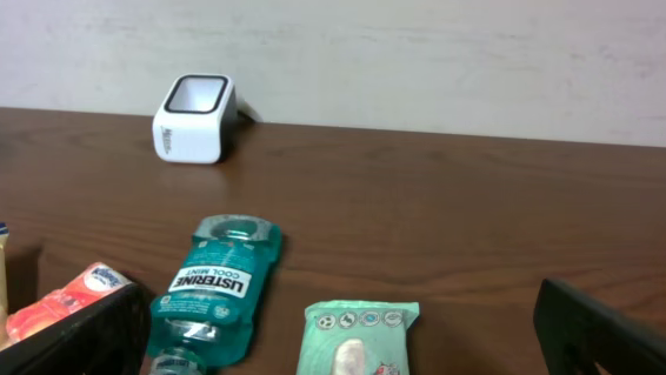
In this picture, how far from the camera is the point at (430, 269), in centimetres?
It's 34.2cm away.
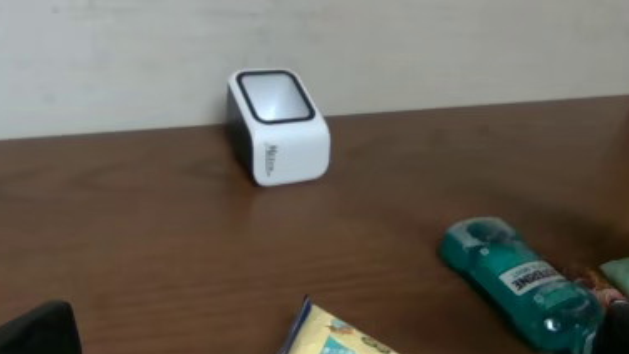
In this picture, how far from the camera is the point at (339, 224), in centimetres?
It's 53.4cm away.
